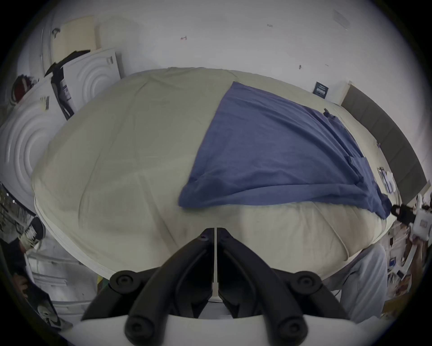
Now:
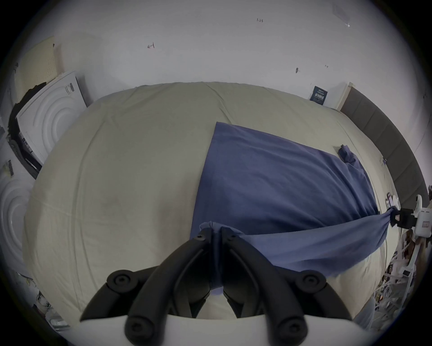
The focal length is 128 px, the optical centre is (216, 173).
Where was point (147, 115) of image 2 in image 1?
[186, 77]
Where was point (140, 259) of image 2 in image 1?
[184, 117]
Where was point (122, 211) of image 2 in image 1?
[175, 103]
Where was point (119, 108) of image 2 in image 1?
[160, 75]
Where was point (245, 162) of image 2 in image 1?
[250, 97]
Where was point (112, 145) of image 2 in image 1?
[163, 86]
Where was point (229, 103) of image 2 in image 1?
[242, 79]
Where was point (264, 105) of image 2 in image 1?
[268, 83]
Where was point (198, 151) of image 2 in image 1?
[223, 90]
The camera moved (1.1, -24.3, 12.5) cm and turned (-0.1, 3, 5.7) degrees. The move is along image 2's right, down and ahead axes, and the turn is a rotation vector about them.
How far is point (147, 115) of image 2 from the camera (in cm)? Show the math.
Match in image 1: (186, 77)
Lens distortion: too large to triangulate
Depth ~ 34.0 cm
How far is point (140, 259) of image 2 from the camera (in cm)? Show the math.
Match in image 1: (184, 117)
Lens distortion: too large to triangulate
Depth ~ 13.6 cm
